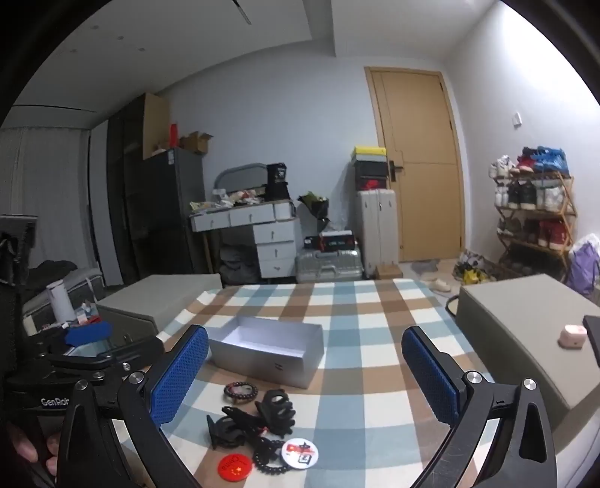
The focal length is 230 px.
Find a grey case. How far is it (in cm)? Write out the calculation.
Pixel: (315, 266)
Edges: (296, 266), (362, 264)
Size in the image = √((362 - 296)² + (266 - 264)²) = 66 px
Actual size ≈ 46.8 cm
Distance from the camera = focal length · actual size / size in the image = 230 · 46.8 / 66 = 163.1 cm
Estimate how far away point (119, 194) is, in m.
2.01
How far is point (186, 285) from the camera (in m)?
0.73
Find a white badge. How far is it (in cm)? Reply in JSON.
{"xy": [299, 453], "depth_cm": 19.1}
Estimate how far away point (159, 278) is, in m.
0.84
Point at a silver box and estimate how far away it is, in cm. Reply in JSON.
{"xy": [257, 350], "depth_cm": 32.4}
